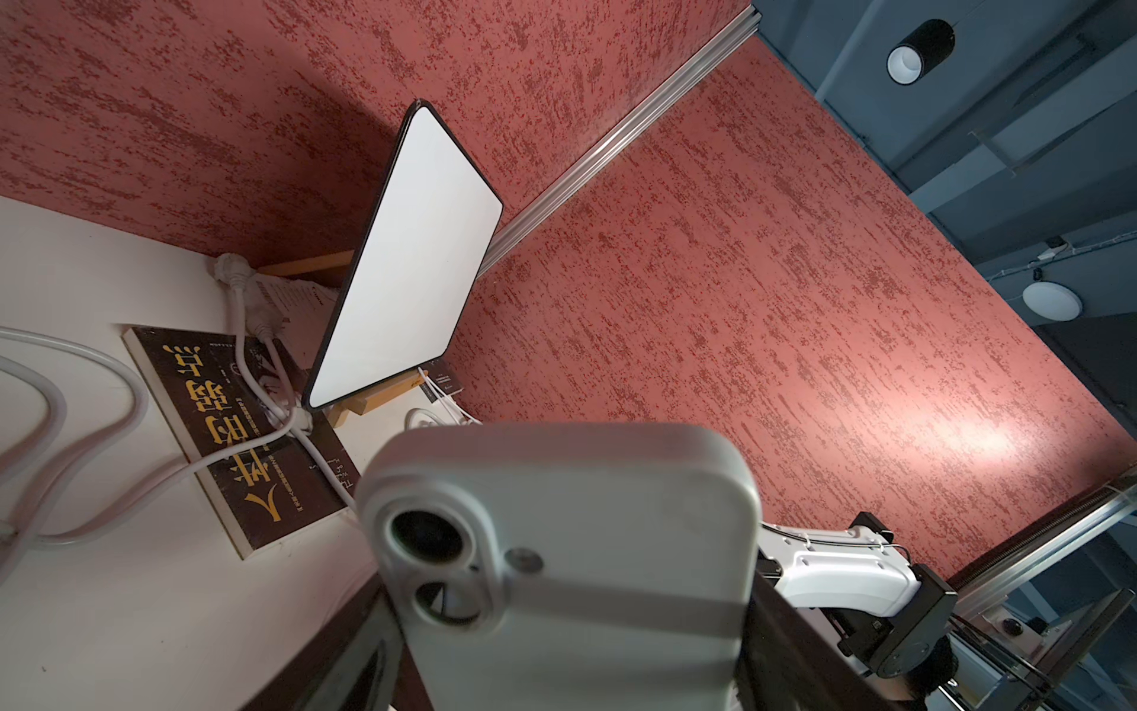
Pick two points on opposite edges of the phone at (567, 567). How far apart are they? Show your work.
True size ≈ 6.6 cm
Endpoints: (379, 567), (754, 567)
Size in the image = 754 − 379 = 375 px
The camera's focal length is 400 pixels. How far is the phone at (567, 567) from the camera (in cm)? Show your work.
Depth = focal length × true size / size in the image = 400 × 6.6 / 375 = 7.0 cm
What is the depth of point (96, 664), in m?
0.22
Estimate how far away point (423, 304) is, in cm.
55.2
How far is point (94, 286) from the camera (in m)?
0.34
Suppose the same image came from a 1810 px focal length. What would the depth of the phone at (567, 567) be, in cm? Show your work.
Depth = focal length × true size / size in the image = 1810 × 6.6 / 375 = 31.9 cm
